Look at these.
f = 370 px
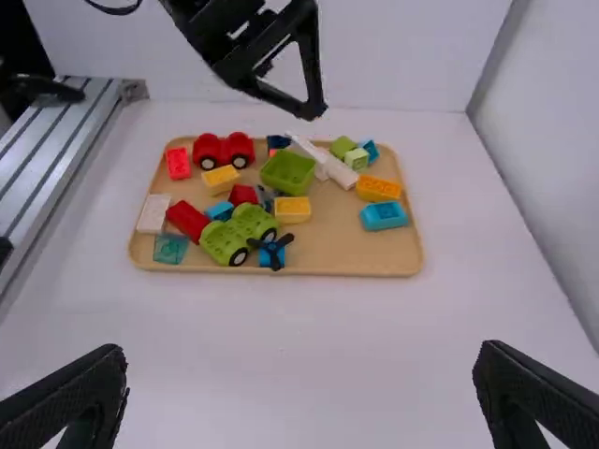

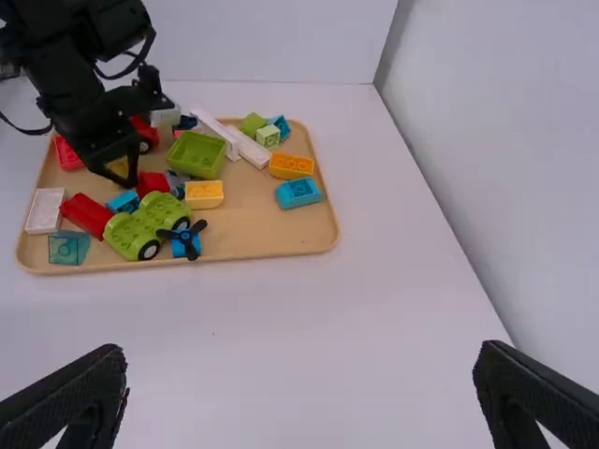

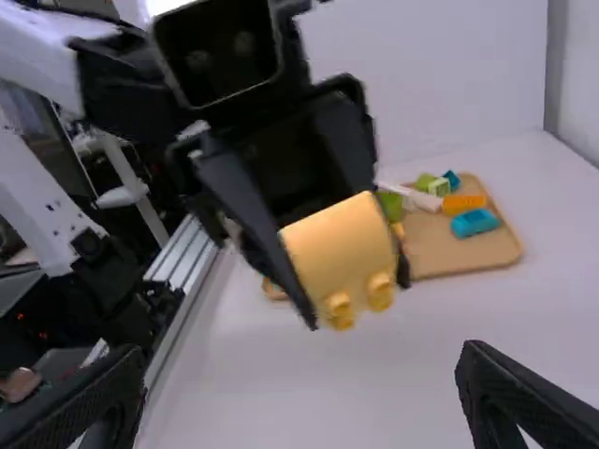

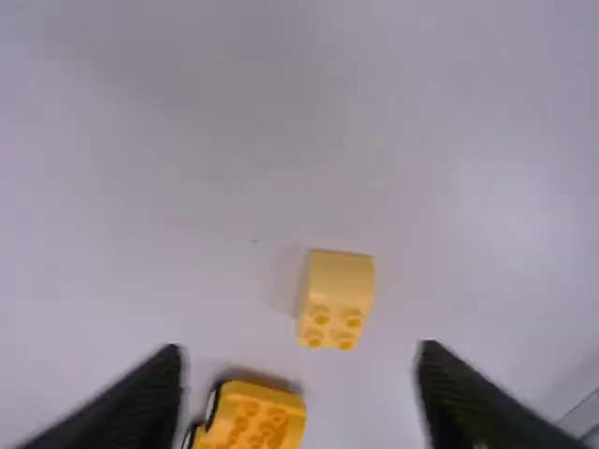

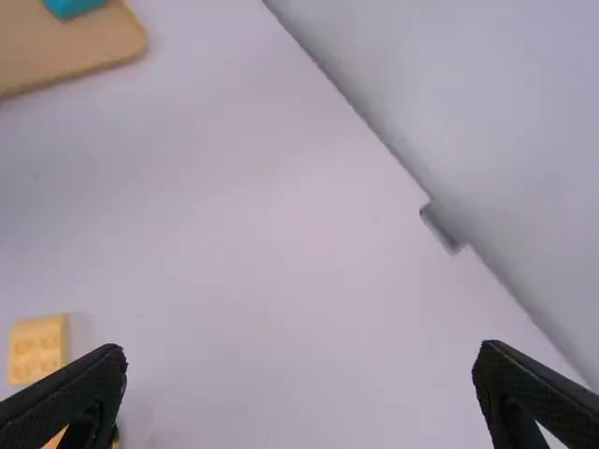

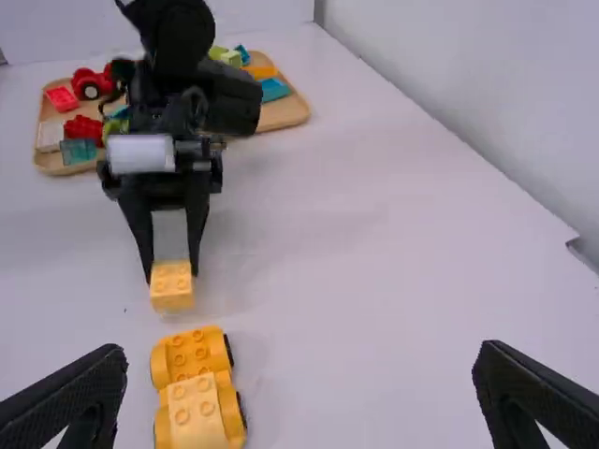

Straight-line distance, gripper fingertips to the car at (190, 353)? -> 0.215 metres
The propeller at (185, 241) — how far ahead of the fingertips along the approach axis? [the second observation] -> 0.305 metres
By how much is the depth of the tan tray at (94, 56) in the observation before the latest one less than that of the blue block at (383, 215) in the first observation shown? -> 0.118 metres
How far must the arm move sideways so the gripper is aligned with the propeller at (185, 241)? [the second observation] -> Left 0.135 metres
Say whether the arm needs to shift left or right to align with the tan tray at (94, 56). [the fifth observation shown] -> Left
